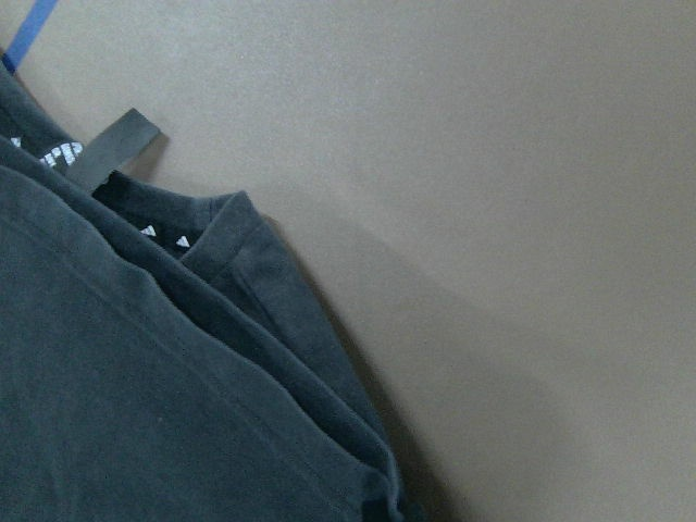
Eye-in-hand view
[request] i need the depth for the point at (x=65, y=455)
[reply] 21.1 centimetres
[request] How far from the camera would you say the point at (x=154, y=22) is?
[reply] 21.9 centimetres
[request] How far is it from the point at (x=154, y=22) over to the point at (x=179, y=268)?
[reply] 11.0 centimetres
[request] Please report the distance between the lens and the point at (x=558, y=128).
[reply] 18.8 centimetres
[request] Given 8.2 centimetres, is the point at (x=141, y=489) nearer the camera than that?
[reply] no
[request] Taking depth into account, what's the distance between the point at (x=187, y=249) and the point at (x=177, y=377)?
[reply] 5.2 centimetres
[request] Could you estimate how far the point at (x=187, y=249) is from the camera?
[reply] 20.9 centimetres
